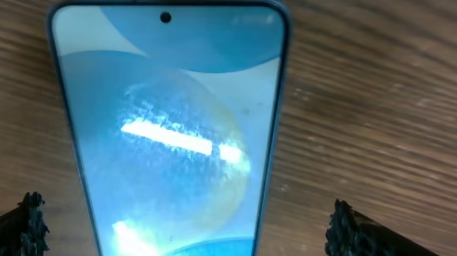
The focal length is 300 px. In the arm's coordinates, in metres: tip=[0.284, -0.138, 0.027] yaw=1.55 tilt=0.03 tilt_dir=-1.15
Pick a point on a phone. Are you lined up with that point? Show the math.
Phone: at (169, 63)
Going straight down, the gripper lands at: (189, 171)
Offset right in the picture: about -0.007 m
Offset up in the picture: about 0.044 m
Picture right, in the arm's axes = (cos(yaw), sin(yaw)) = (cos(1.55), sin(1.55)) = (0.021, 1.000)
Picture up, in the arm's axes = (-sin(yaw), cos(yaw)) = (-1.000, 0.021)
Move = offset right * picture right + offset up * picture up = -0.007 * (0.021, 1.000) + 0.044 * (-1.000, 0.021) = (-0.044, -0.006) m
Goal = tip + move = (0.284, -0.138) + (-0.044, -0.006) = (0.240, -0.144) m
Length of the move = sqrt((-0.044)^2 + (-0.006)^2) = 0.044 m
Lined up (within 0.02 m)? 0.044 >= 0.02, so no
